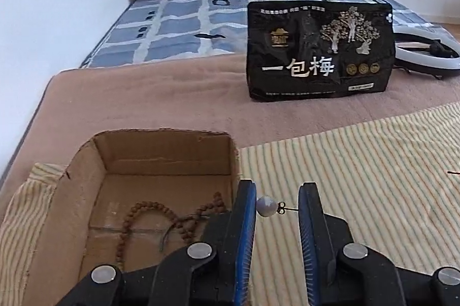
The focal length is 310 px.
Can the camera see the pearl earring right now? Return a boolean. true
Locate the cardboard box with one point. <167, 142>
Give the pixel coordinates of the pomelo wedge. I don't see any pomelo wedge in this image.
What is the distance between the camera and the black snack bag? Close to 465 mm.
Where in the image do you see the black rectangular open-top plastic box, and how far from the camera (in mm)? This photo doesn't show any black rectangular open-top plastic box.
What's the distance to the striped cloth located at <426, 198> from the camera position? The striped cloth located at <426, 198> sits about 323 mm away.
